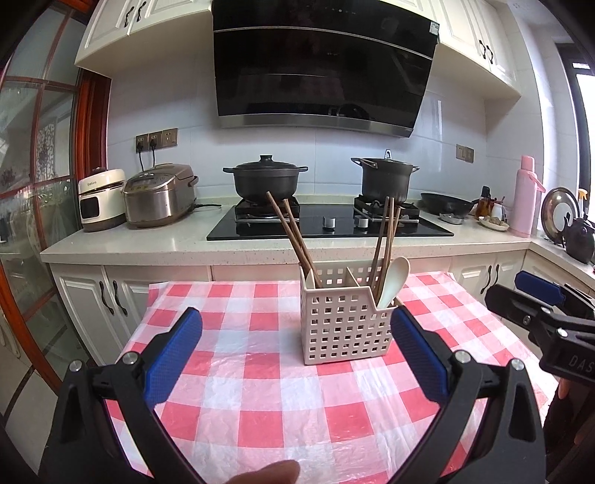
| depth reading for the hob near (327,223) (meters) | 0.657 |
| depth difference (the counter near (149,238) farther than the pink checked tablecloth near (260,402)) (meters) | 0.348 |
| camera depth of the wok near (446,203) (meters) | 0.918 |
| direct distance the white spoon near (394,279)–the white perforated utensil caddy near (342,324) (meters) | 0.108 |
